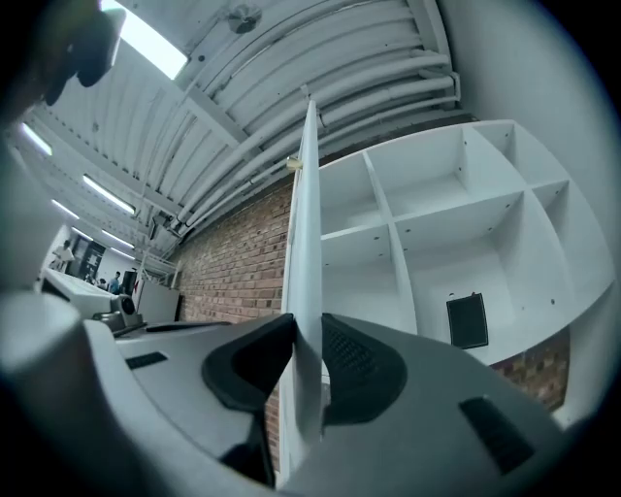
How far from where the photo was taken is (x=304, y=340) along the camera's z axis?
0.314 feet

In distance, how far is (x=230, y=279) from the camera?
106.1 centimetres

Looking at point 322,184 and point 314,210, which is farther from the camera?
point 322,184

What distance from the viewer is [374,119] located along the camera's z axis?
2.513 feet

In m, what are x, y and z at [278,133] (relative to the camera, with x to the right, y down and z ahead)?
(-0.305, -1.079, 1.199)

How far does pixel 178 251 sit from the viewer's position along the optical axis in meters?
2.630

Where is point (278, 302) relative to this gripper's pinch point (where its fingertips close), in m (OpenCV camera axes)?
(-0.161, 0.252, 0.636)

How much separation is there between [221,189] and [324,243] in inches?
57.48

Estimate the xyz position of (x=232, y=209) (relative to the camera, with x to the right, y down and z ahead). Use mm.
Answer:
(-951, -439, 1636)

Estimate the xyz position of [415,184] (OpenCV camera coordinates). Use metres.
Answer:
(0.461, -0.265, 0.536)

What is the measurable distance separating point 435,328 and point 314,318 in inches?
19.11

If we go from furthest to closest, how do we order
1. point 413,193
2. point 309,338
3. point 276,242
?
point 276,242 → point 413,193 → point 309,338

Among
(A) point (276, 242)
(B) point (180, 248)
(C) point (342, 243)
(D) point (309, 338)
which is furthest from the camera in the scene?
(B) point (180, 248)

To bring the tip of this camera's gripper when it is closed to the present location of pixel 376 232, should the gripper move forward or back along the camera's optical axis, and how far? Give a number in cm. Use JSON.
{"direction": "forward", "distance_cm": 23.6}

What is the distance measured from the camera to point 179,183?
5.368 ft

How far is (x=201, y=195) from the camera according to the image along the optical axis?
138.1cm

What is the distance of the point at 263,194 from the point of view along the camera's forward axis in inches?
52.85

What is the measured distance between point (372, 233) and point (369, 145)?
2.989 feet

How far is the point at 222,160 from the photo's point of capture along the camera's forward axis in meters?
1.413

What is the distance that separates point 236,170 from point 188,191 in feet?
3.375

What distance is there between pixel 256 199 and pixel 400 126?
1395 mm

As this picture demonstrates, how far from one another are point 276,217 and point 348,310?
0.822 metres

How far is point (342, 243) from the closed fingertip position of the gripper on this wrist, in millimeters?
307

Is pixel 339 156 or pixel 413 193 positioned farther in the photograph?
pixel 339 156

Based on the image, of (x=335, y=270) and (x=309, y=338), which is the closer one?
(x=309, y=338)

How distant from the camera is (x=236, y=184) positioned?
4.325 ft

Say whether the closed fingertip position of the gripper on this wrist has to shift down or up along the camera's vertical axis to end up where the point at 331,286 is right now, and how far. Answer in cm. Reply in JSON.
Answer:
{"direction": "down", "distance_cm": 10.8}
